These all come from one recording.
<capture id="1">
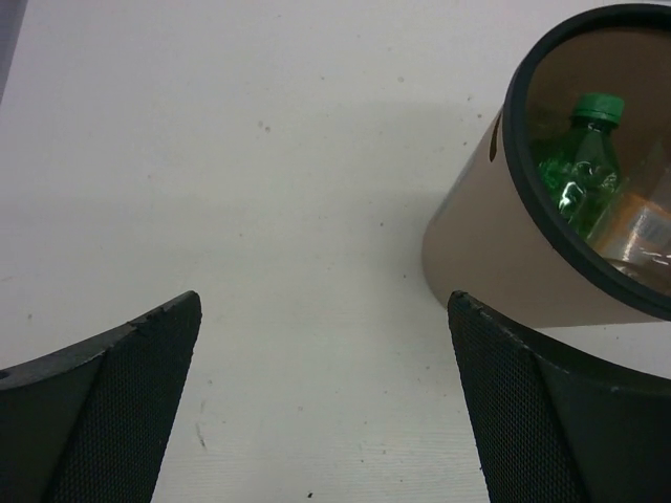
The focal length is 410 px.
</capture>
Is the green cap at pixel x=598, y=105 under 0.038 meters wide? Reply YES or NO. YES.
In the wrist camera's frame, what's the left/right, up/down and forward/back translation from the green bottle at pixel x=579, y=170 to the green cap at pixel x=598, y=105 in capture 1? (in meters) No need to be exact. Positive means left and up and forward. (-0.01, 0.05, 0.00)
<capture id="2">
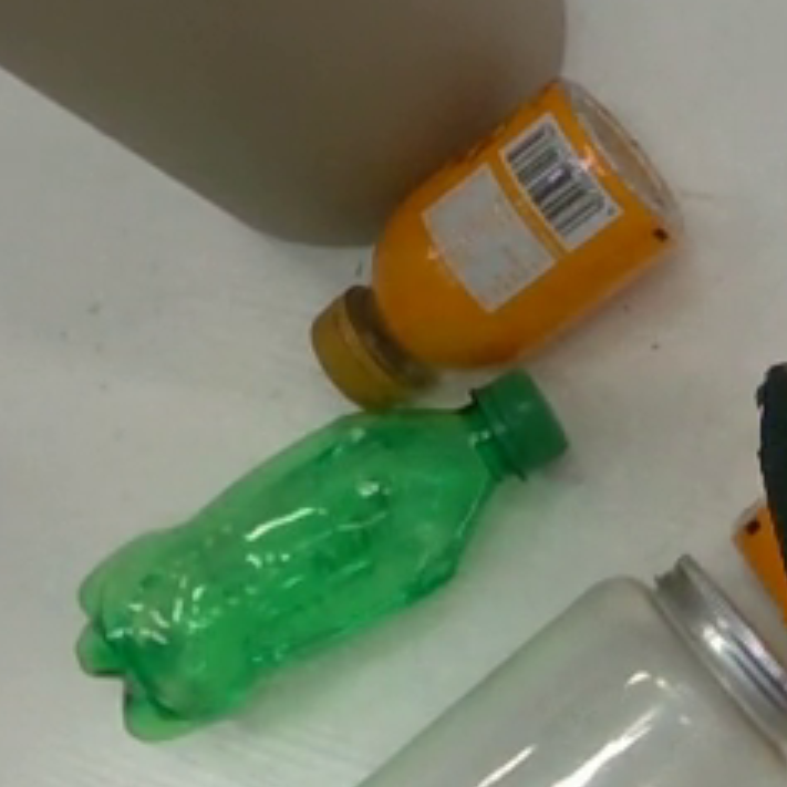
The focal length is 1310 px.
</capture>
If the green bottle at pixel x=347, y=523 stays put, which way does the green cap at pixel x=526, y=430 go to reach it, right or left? left
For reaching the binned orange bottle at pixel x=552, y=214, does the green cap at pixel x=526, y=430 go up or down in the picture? up
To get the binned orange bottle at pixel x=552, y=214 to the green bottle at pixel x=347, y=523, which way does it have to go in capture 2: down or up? down
